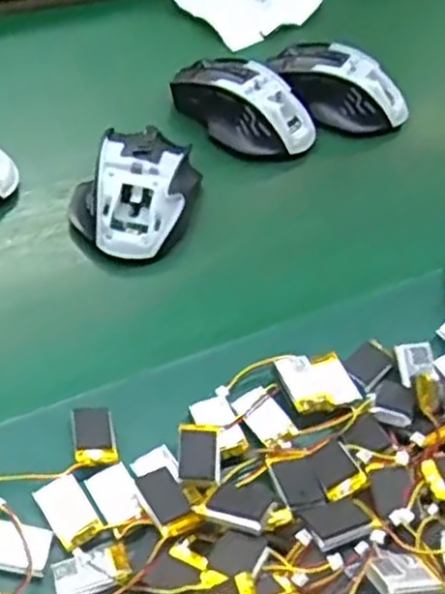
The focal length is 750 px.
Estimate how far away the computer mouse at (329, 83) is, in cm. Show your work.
Opposite edges: (304, 43), (382, 134)
Physical span ≈ 9.4 cm
Apparent span = sqrt((382 - 304)^2 + (134 - 43)^2) = 120 px
Distance = focal length * physical span / apparent span = 750 * 9.4 / 120 = 58.8 cm
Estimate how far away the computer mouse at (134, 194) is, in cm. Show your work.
Opposite edges: (167, 138), (105, 256)
Physical span ≈ 8.6 cm
Apparent span = sqrt((167 - 105)^2 + (256 - 138)^2) = 133 px
Distance = focal length * physical span / apparent span = 750 * 8.6 / 133 = 48.5 cm
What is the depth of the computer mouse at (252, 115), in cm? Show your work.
Opposite edges: (193, 62), (303, 154)
Physical span ≈ 10.7 cm
Apparent span = sqrt((303 - 193)^2 + (154 - 62)^2) = 143 px
Distance = focal length * physical span / apparent span = 750 * 10.7 / 143 = 56.1 cm
